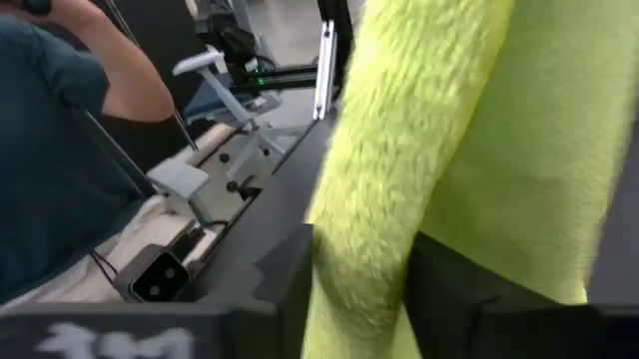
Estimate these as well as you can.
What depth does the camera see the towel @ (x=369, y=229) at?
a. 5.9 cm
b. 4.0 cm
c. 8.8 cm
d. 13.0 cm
c
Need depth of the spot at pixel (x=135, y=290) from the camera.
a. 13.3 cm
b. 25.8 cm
b
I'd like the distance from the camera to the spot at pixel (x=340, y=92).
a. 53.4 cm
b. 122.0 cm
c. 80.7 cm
a
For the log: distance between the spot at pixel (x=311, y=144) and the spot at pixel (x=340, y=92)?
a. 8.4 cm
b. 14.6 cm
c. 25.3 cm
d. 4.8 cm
b
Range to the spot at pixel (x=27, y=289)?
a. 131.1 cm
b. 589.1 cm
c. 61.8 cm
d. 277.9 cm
c
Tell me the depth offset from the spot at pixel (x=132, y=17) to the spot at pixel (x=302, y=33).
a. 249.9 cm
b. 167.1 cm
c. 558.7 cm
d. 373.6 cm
b
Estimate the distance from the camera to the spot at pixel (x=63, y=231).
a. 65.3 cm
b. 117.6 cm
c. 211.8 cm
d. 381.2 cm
a
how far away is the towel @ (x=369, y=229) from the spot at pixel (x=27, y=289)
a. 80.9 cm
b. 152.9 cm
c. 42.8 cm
a
